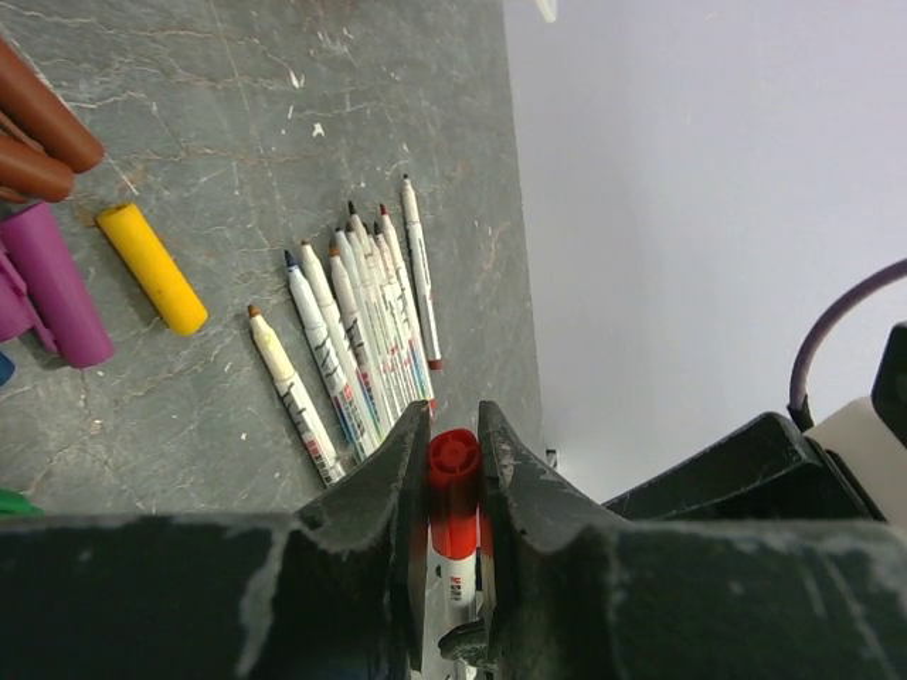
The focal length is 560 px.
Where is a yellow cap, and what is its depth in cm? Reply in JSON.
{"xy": [124, 225], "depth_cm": 15.5}
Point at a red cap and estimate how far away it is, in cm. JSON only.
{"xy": [455, 461], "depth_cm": 12.1}
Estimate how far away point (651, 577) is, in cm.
3.2
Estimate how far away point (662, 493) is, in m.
0.182
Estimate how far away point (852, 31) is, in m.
0.628
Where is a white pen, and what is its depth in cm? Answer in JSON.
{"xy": [285, 376], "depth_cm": 22.3}
